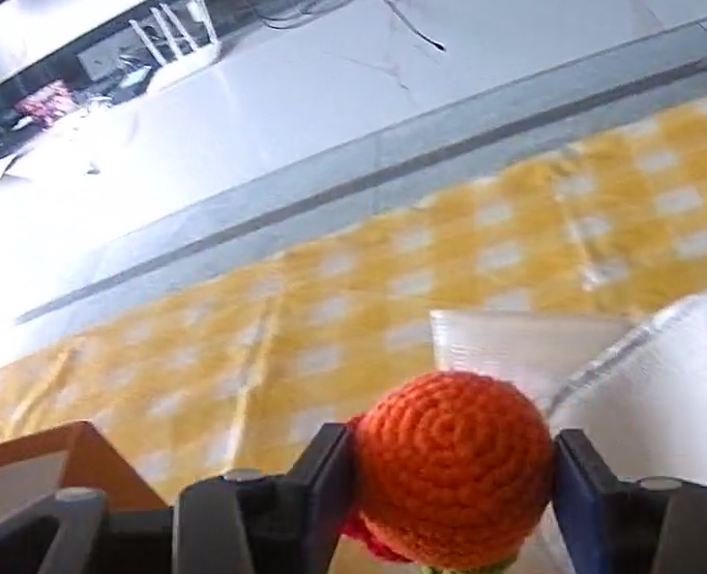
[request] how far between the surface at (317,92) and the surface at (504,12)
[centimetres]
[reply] 44.8 centimetres
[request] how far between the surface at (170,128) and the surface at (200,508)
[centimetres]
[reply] 176.7 centimetres
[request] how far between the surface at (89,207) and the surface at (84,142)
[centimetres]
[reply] 18.2 centimetres
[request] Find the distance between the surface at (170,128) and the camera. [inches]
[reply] 69.6 inches
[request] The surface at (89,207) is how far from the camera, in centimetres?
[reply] 190.3 centimetres
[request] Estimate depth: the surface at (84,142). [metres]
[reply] 1.799 metres
